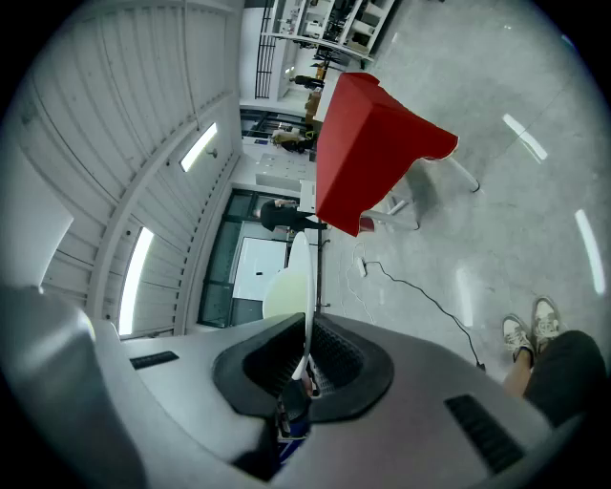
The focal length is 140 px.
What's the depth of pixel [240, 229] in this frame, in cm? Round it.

Approximately 294 cm

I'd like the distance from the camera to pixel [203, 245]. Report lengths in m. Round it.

Approximately 2.36 m

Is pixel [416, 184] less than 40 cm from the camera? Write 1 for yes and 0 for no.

0

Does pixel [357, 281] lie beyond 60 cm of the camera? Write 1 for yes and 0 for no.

1

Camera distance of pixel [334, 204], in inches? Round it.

Approximately 25 in

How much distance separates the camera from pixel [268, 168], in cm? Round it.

Approximately 292 cm

